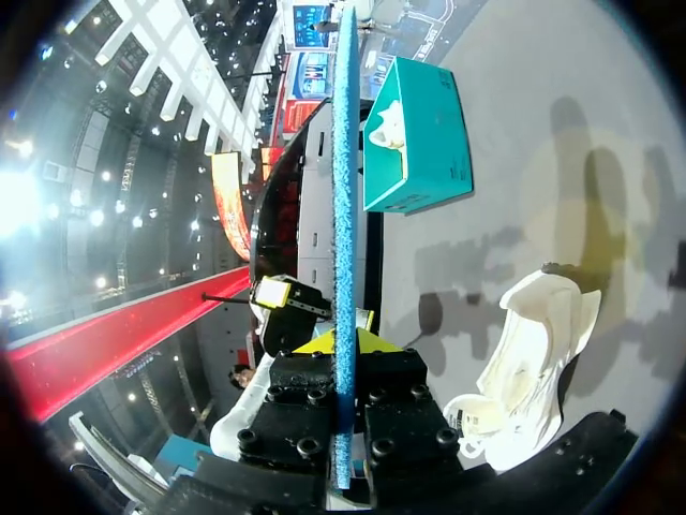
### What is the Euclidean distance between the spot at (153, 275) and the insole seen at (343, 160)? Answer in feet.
approx 19.9 ft

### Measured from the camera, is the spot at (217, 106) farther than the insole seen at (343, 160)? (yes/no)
yes

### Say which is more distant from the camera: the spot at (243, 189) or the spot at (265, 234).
My answer is the spot at (243, 189).

